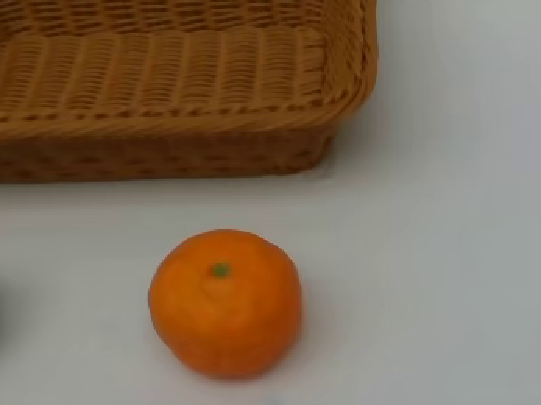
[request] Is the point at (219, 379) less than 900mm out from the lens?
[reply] Yes
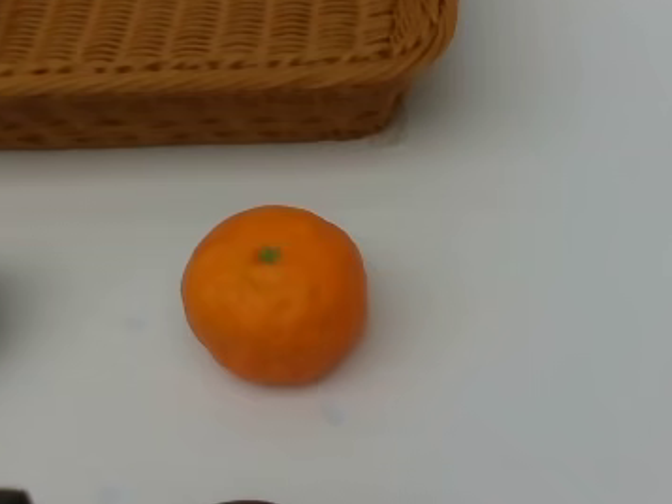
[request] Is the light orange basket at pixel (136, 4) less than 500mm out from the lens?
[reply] No
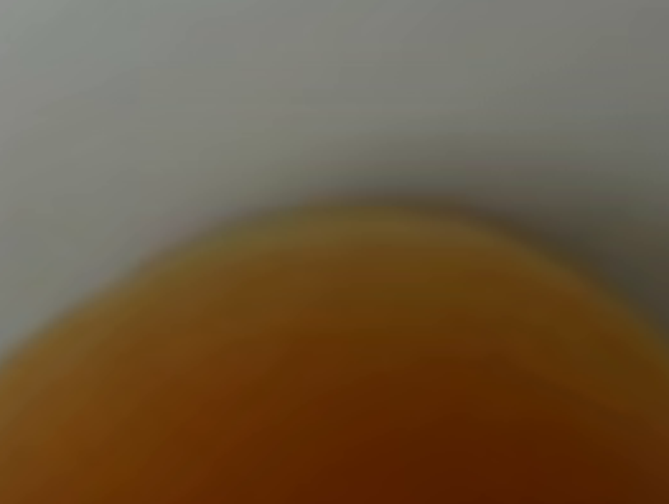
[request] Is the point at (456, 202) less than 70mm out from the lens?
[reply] No
